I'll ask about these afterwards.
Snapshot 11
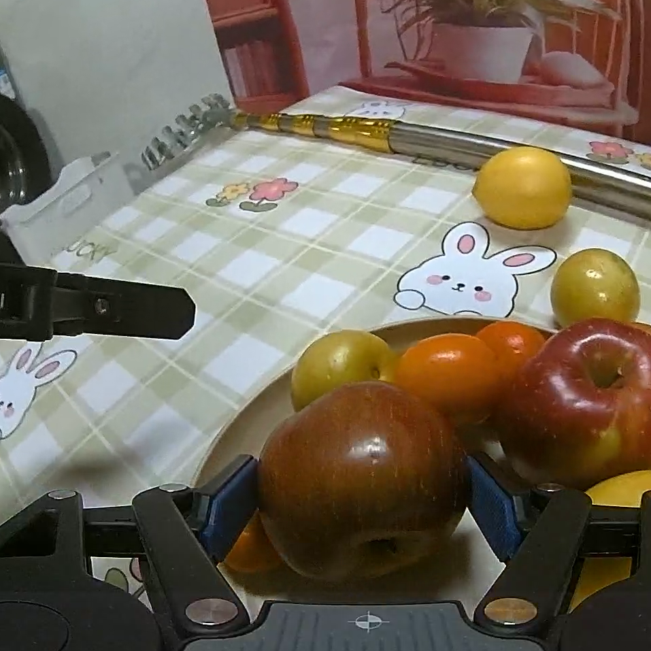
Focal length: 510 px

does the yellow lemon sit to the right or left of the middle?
right

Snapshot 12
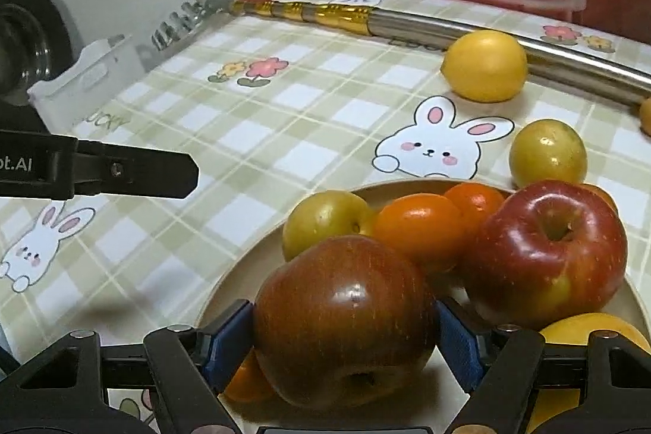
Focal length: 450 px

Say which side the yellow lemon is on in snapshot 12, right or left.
right

